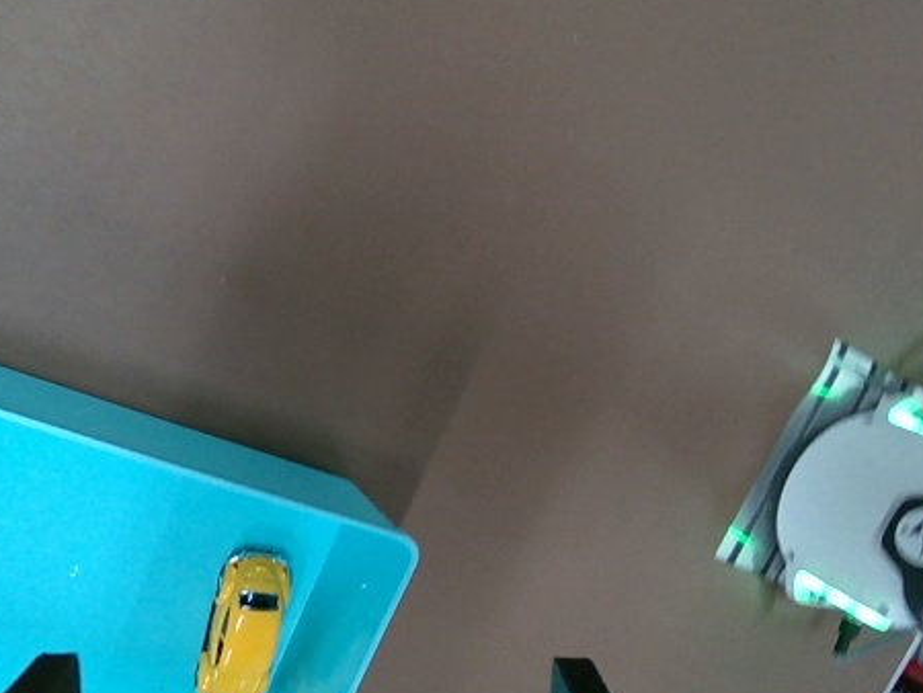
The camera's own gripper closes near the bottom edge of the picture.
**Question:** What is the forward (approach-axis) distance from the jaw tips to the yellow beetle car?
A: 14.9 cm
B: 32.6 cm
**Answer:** B

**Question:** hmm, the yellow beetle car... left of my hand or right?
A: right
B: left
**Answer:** B

